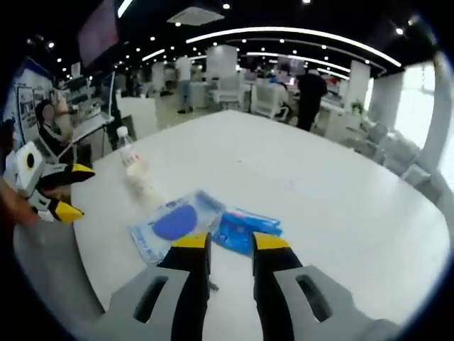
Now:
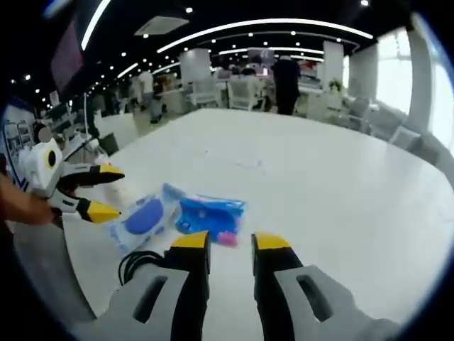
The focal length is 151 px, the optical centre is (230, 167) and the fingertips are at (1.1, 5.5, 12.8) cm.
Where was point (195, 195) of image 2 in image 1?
[233, 208]
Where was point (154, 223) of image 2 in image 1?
[187, 231]
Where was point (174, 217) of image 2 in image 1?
[212, 228]
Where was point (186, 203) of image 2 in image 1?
[228, 217]
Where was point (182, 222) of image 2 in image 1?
[219, 234]
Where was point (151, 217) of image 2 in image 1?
[184, 224]
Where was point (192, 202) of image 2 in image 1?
[234, 217]
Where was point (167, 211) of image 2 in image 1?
[203, 220]
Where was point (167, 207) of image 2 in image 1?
[202, 215]
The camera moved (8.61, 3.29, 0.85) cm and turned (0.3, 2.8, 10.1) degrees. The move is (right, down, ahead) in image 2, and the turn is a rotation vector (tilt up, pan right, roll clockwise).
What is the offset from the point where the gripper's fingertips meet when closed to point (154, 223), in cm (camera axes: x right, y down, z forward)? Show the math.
In image 1: (187, 231)
Lens distortion: too large to triangulate
Depth by eye ~ 28.1 cm
Right of the camera ~ -16.5 cm
Down from the camera ~ 12.1 cm
Offset = (right, down, depth) - fingertips = (-16.5, 12.1, 28.1) - (1.1, 5.5, 12.8) = (-17.6, 6.6, 15.3) cm
Between the fingers? no
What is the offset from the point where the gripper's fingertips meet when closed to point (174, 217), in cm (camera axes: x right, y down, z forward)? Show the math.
In image 1: (212, 228)
Lens distortion: too large to triangulate
Depth by eye ~ 29.8 cm
Right of the camera ~ -12.0 cm
Down from the camera ~ 10.7 cm
Offset = (right, down, depth) - fingertips = (-12.0, 10.7, 29.8) - (1.1, 5.5, 12.8) = (-13.1, 5.2, 17.0) cm
Between the fingers? no
